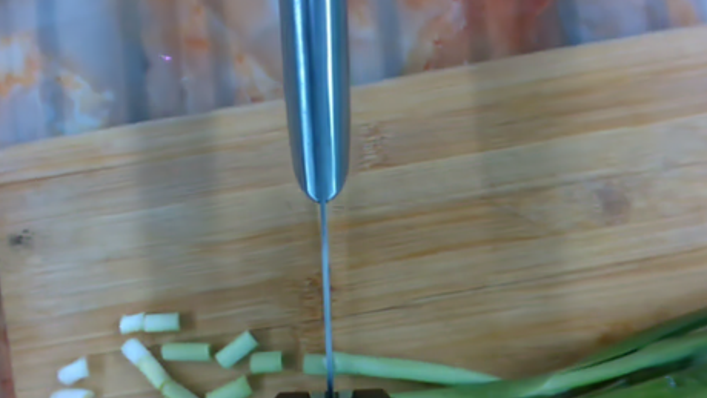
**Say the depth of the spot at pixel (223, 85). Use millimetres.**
Roughly 325 mm from the viewpoint.

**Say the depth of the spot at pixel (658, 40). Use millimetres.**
Roughly 303 mm from the viewpoint.

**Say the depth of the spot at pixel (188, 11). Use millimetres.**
Roughly 329 mm from the viewpoint.

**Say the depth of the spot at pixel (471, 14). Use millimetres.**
Roughly 324 mm from the viewpoint.

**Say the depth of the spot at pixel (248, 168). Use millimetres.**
Roughly 305 mm from the viewpoint.

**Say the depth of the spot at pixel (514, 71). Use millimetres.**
Roughly 304 mm from the viewpoint.

